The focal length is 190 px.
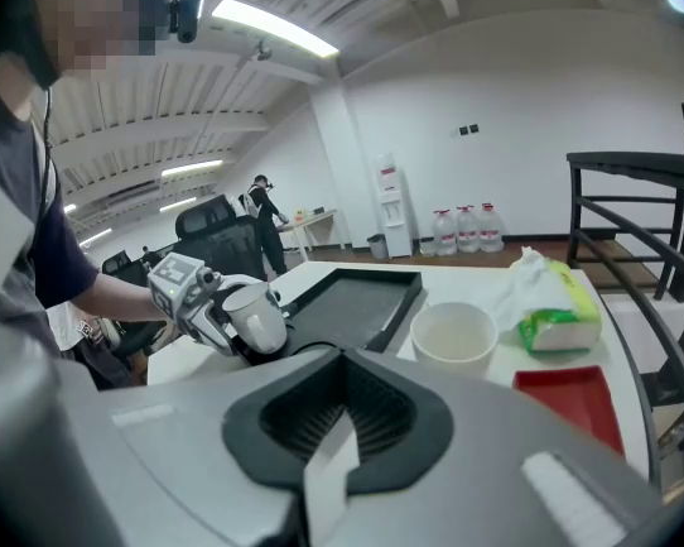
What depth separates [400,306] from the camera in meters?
0.285

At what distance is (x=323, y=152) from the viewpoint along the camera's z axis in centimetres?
279.2

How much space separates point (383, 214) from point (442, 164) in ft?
3.163

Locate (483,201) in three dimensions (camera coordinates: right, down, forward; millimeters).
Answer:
(1684, -826, 1840)

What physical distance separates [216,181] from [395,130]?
5.534m

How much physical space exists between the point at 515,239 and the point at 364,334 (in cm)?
257.8

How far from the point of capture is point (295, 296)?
19.43 inches

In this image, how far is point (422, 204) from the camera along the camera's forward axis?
2.301 meters

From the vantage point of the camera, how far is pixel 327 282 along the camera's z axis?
0.469 m

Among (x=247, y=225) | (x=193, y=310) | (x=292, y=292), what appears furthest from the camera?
(x=247, y=225)

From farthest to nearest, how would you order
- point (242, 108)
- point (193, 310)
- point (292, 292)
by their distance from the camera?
point (242, 108), point (292, 292), point (193, 310)

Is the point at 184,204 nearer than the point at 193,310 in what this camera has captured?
No

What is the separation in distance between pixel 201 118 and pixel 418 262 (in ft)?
12.945

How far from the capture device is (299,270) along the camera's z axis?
0.667m

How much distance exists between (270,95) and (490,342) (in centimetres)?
416.3

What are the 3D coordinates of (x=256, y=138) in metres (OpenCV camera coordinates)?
(-1.918, -2.973, 3.440)

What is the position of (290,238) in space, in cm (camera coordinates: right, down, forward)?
(-123.3, -84.2, 444.2)

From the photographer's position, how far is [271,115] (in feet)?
9.711

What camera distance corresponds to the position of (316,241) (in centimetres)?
393.2

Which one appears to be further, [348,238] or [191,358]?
[348,238]

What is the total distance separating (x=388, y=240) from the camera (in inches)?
94.55

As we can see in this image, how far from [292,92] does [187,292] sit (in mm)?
3987

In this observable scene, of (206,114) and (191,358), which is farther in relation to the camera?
(206,114)
